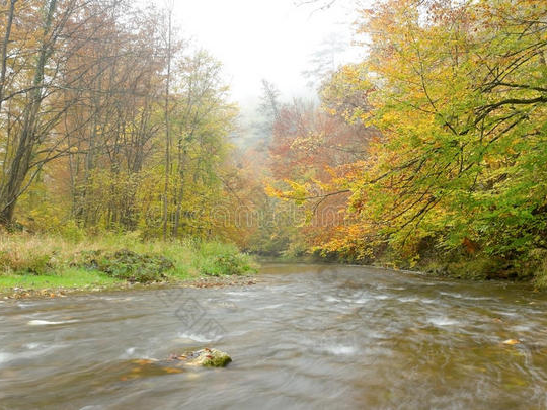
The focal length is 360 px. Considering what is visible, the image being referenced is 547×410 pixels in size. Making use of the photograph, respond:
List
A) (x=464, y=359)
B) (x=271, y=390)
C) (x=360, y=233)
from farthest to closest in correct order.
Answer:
(x=360, y=233) > (x=464, y=359) > (x=271, y=390)

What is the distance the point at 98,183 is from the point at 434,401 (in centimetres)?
1587

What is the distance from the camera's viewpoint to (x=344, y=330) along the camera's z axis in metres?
4.91

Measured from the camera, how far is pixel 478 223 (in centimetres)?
809

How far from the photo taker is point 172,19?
1753 centimetres

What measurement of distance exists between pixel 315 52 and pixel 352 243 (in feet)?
115

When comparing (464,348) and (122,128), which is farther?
(122,128)

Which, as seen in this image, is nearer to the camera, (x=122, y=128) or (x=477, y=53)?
(x=477, y=53)

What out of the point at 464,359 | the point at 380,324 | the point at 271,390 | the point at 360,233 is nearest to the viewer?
the point at 271,390

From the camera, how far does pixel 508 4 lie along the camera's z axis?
18.9 feet

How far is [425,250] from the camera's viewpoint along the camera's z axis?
17026 millimetres

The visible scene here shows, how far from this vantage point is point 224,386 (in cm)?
284

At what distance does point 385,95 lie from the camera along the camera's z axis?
6.43 metres

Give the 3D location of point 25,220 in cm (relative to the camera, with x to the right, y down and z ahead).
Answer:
(-1194, 73, 1715)

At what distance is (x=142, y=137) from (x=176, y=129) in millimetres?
1939

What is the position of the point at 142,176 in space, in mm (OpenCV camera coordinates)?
(-6215, -1342, 16972)

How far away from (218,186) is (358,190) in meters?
16.1

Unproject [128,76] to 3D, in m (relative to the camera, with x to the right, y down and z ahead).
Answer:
(-6.89, -6.09, 16.97)

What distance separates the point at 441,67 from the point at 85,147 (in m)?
18.2

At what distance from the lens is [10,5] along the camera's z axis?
1196cm

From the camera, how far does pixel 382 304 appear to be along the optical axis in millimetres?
7266

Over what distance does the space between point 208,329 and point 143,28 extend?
16292 millimetres

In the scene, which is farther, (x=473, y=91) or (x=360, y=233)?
(x=360, y=233)
